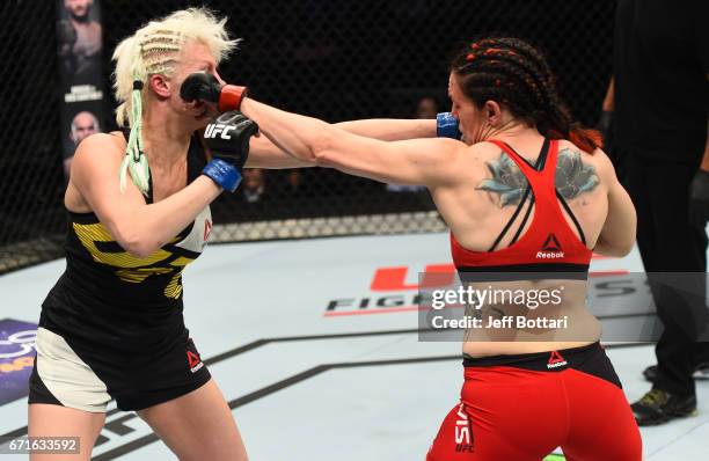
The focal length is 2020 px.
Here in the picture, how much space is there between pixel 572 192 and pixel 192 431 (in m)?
1.34

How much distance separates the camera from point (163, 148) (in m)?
4.87

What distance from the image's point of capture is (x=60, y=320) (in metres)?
4.84

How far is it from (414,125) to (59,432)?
4.34ft

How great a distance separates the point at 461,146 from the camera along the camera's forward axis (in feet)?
13.6

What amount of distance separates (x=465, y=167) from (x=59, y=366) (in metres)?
1.21

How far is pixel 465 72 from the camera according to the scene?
13.5 ft

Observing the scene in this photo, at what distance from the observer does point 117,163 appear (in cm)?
456

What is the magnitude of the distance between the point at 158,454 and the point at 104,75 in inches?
275

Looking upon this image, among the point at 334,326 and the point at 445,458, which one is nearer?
the point at 445,458

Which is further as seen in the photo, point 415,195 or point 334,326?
point 415,195

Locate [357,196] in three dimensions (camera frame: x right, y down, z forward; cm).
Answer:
(2, -24, 1403)

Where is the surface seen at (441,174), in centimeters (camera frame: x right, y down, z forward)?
(18, -11, 404)

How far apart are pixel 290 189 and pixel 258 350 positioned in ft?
17.8

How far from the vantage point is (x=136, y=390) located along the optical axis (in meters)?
4.84

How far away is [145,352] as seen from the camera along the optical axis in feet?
16.0

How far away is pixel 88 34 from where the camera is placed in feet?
38.8

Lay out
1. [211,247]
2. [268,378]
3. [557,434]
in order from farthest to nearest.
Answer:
[211,247], [268,378], [557,434]

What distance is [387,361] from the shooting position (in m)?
8.36

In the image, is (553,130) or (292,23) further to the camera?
(292,23)

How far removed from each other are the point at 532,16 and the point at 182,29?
9342 mm

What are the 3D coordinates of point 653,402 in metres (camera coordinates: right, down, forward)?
(1.02, 0.59, 6.87)

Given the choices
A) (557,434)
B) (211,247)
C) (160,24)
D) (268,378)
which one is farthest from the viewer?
(211,247)
